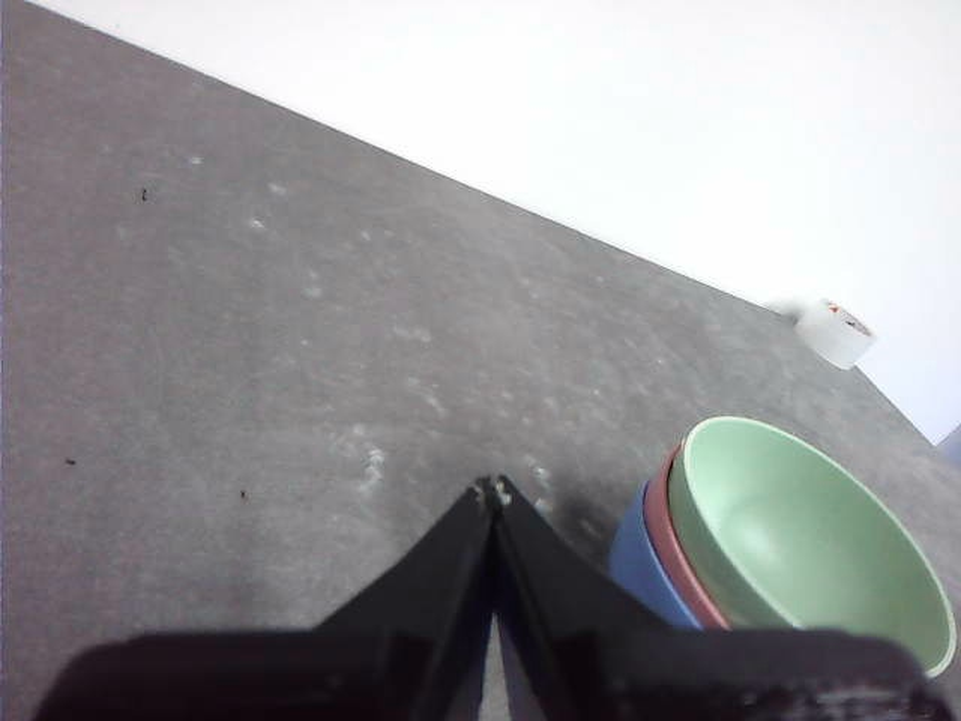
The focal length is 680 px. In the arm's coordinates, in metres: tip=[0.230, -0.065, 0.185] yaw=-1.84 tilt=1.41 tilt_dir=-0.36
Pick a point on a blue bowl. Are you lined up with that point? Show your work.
Blue bowl: pixel (635, 567)
Where the gripper would land if lowered straight down: below the picture
Error right in the picture ≈ 0.148 m
Error up in the picture ≈ 0.143 m
Picture right, in the arm's axes = (cos(yaw), sin(yaw)) = (cos(-1.84), sin(-1.84)) = (-0.266, -0.964)
Picture up, in the arm's axes = (-sin(yaw), cos(yaw)) = (0.964, -0.266)
Move = error right × picture right + error up × picture up = 0.148 × (-0.266, -0.964) + 0.143 × (0.964, -0.266) = (0.098, -0.181) m
Goal = tip + move = (0.230, -0.065) + (0.098, -0.181) = (0.328, -0.246) m
Distance to move = √(0.098² + (-0.181)²) = 0.206 m
Lined up (within 0.02 m)? 0.206 ≥ 0.02, so no
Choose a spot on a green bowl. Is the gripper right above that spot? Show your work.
Green bowl: pixel (789, 541)
Where the gripper would land if lowered straight down: below the picture
Error right in the picture ≈ 0.259 m
Error up in the picture ≈ 0.196 m
Picture right, in the arm's axes = (cos(yaw), sin(yaw)) = (cos(-1.84), sin(-1.84)) = (-0.266, -0.964)
Picture up, in the arm's axes = (-sin(yaw), cos(yaw)) = (0.964, -0.266)
Move = error right × picture right + error up × picture up = 0.259 × (-0.266, -0.964) + 0.196 × (0.964, -0.266) = (0.120, -0.302) m
Goal = tip + move = (0.230, -0.065) + (0.120, -0.302) = (0.350, -0.367) m
Distance to move = √(0.120² + (-0.302)²) = 0.325 m
Lined up (within 0.02 m)? 0.325 ≥ 0.02, so no
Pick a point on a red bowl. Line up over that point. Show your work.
Red bowl: pixel (658, 521)
Where the gripper would land if lowered straight down: below the picture
Error right in the picture ≈ 0.145 m
Error up in the picture ≈ 0.149 m
Picture right, in the arm's axes = (cos(yaw), sin(yaw)) = (cos(-1.84), sin(-1.84)) = (-0.266, -0.964)
Picture up, in the arm's axes = (-sin(yaw), cos(yaw)) = (0.964, -0.266)
Move = error right × picture right + error up × picture up = 0.145 × (-0.266, -0.964) + 0.149 × (0.964, -0.266) = (0.105, -0.179) m
Goal = tip + move = (0.230, -0.065) + (0.105, -0.179) = (0.335, -0.244) m
Distance to move = √(0.105² + (-0.179)²) = 0.208 m
Already lined up (within 0.02 m)? 0.208 ≥ 0.02, so no
